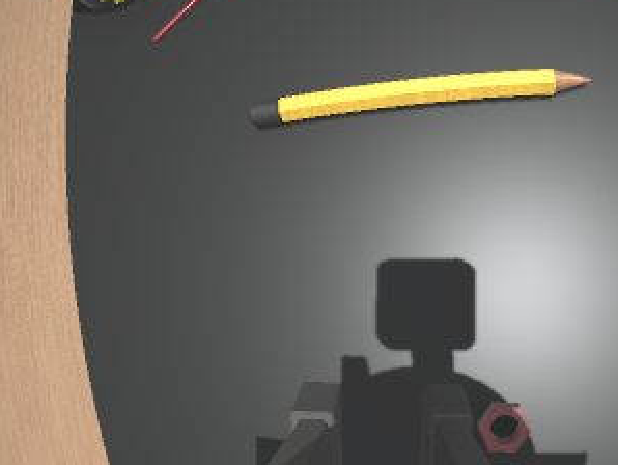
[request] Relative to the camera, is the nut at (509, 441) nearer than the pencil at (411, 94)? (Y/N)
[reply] Y
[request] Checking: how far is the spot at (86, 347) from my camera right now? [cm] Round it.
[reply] 22 centimetres, roughly.
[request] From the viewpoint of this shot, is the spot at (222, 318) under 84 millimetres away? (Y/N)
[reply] N
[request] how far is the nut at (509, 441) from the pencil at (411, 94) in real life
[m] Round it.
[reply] I'd say 0.13 metres.
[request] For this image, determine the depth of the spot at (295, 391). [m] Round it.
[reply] The spot at (295, 391) sits about 0.18 metres away.
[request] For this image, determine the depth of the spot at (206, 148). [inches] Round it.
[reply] It's roughly 8 inches from the lens.
